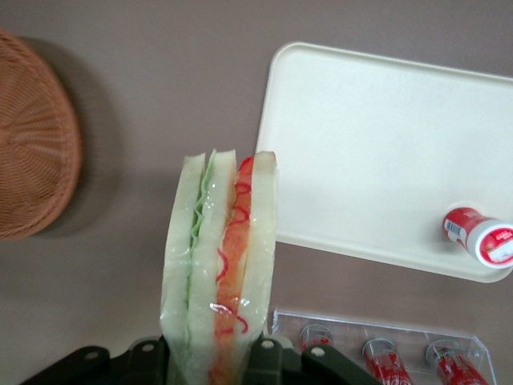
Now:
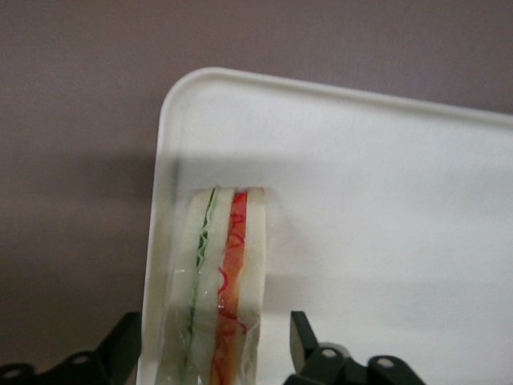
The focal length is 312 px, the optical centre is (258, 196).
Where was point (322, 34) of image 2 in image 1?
[351, 28]
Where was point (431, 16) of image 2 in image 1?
[405, 19]
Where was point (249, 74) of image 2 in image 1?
[314, 48]
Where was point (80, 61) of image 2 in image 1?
[230, 41]
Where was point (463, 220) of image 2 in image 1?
[420, 123]
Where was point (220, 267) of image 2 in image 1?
moved
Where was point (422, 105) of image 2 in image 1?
[399, 63]
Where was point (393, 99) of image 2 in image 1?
[385, 60]
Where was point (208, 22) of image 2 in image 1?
[295, 22]
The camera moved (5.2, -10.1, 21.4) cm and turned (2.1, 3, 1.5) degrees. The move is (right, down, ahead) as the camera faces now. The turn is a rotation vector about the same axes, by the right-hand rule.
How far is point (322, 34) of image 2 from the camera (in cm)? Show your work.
In image 1: (351, 28)
Lens distortion: small
With the camera's turn undone = (351, 28) rotated by (-2.1, -3, -1.5) degrees = (328, 43)
Parallax in y = 43 − 34 = 9 px, too small to triangulate
Depth ≈ 19.1 cm
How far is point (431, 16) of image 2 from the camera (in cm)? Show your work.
In image 1: (405, 19)
Lens distortion: small
With the camera's turn undone = (405, 19) rotated by (-2.1, -3, -1.5) degrees = (379, 34)
Parallax in x = 379 − 431 = -52 px
Pixels from centre = 379 − 258 = 121 px
Depth = (focal length × move right − pixels from centre × move ahead) / parallax = (312 × 5.2 − 121 × 21.4) / (-52) = (1622.4 − 2589.4) / (-52) = -967 / (-52) = 18.6 cm
